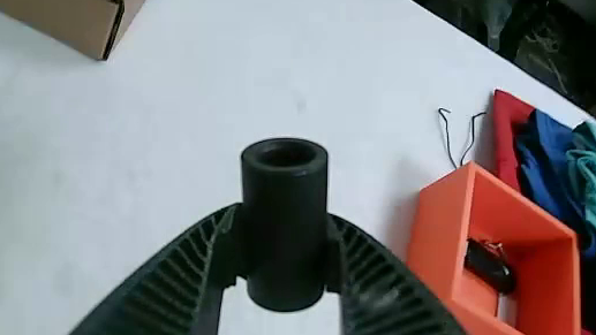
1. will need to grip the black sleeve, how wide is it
2.1 centimeters.
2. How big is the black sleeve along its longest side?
4.4 centimeters.
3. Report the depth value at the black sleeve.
12.2 centimeters.
